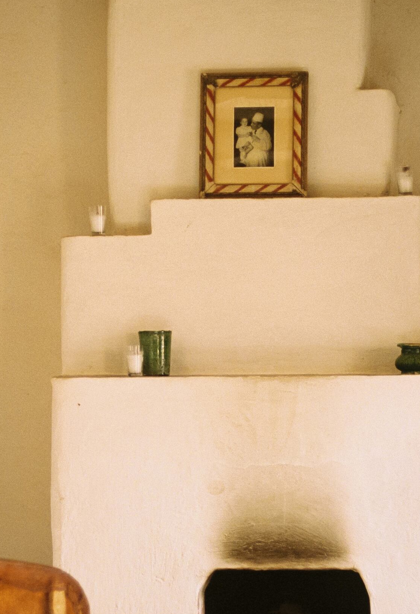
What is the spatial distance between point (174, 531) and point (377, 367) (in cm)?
94

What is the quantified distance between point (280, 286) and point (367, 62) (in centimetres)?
98

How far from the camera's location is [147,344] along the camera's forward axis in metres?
4.04

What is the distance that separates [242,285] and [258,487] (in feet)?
2.44

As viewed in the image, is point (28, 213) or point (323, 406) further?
point (28, 213)

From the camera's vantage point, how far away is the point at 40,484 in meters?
4.64

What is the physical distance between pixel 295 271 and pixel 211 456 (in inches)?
29.3

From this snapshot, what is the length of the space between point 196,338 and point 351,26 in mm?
1306

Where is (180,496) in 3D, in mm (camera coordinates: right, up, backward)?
(-106, -672, -3966)

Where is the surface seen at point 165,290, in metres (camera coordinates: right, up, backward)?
(-0.16, 0.06, -4.18)

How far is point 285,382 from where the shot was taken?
156 inches

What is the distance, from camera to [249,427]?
3964mm

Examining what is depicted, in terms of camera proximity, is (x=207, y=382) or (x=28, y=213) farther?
(x=28, y=213)

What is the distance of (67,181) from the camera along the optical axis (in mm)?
4776

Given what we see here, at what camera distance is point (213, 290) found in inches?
164

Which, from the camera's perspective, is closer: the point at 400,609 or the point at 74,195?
the point at 400,609

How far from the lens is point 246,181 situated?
4.25 m

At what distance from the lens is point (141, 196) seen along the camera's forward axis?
14.1ft

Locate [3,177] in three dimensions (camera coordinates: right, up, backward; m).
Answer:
(-0.87, 0.54, -4.80)

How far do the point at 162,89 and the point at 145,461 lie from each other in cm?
141

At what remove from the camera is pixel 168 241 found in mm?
4177
